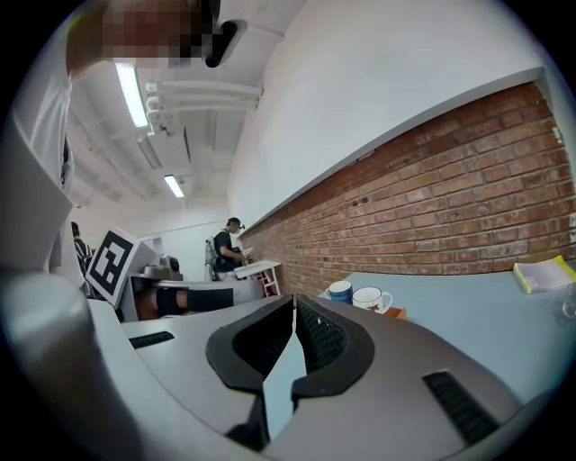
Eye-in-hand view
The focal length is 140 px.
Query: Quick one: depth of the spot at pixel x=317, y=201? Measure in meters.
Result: 1.041 meters.
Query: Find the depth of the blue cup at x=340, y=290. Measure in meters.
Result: 0.376 meters.
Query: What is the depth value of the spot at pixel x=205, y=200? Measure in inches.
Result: 157.3 inches.
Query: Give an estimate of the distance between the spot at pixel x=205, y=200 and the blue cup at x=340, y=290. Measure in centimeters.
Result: 488.2 centimeters.
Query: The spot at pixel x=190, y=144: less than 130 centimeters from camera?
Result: No.
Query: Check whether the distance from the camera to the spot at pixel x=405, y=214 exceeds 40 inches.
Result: No.
